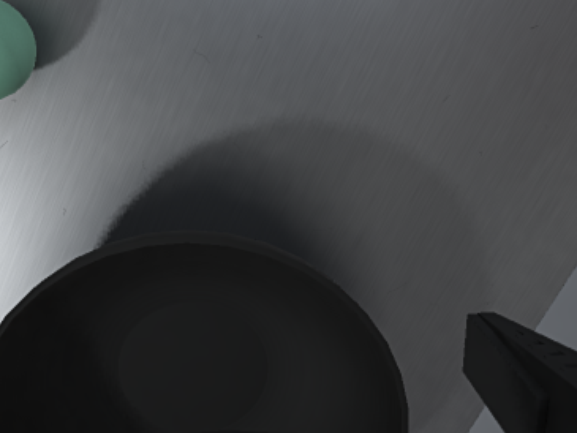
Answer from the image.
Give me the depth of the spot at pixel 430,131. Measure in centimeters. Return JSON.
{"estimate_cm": 29.6}
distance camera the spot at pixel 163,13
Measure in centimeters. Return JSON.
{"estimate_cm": 26.3}
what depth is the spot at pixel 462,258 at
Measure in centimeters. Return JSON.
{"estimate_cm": 32.0}
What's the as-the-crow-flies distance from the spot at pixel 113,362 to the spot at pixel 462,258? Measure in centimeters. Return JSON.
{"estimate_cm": 18.2}
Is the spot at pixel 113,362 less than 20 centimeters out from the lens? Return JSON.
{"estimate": false}
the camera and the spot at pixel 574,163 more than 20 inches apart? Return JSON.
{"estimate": false}
